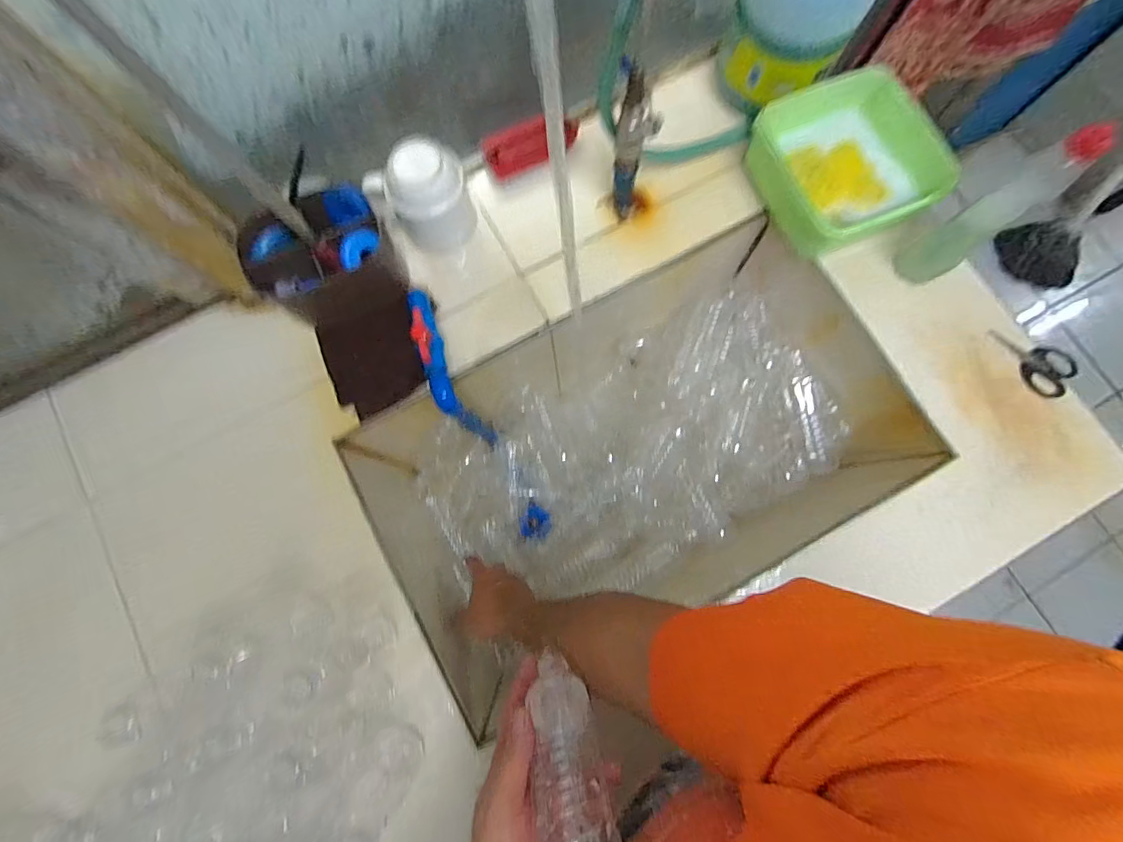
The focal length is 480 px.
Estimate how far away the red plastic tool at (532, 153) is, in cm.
64.6
